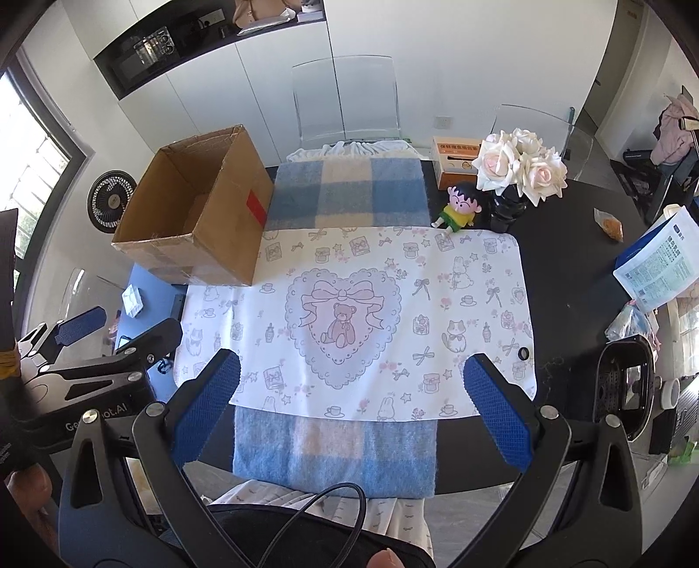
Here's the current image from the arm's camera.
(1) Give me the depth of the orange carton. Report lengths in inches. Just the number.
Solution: 23
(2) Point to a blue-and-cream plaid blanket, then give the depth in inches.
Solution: x=344, y=196, 25 inches
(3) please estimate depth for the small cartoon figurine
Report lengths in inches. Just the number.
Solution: 21
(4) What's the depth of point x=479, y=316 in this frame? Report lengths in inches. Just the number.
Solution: 19
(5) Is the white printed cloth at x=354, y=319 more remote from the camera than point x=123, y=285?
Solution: No.
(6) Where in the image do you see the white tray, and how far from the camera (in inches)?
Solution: Not visible.
